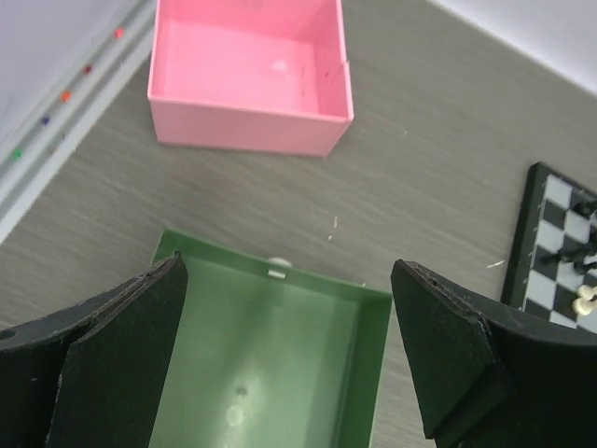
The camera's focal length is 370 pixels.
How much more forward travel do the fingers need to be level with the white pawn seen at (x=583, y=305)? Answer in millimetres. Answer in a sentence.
Along where the gripper points, the separation between its tips and the white pawn seen at (x=583, y=305) is 94 millimetres.
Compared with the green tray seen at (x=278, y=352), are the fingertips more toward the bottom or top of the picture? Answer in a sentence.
The fingertips are nearer the top of the picture than the green tray seen at (x=278, y=352).
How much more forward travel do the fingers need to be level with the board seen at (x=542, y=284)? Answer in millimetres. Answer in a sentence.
Along where the gripper points, the separation between its tips and the board seen at (x=542, y=284) is 114 millimetres.
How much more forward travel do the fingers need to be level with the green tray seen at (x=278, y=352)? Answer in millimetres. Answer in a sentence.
Along where the gripper points, the separation between its tips and the green tray seen at (x=278, y=352) is 35 millimetres.
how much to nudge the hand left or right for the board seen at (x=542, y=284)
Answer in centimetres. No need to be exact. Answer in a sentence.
The side offset from the fingertips to the board seen at (x=542, y=284) works out to 26 centimetres right.
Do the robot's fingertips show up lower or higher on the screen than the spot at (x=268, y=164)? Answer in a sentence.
The robot's fingertips are lower in the image.
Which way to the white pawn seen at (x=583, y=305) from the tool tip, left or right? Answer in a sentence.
Measured against the claw, the white pawn seen at (x=583, y=305) lies right.
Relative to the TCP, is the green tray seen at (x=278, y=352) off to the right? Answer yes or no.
no
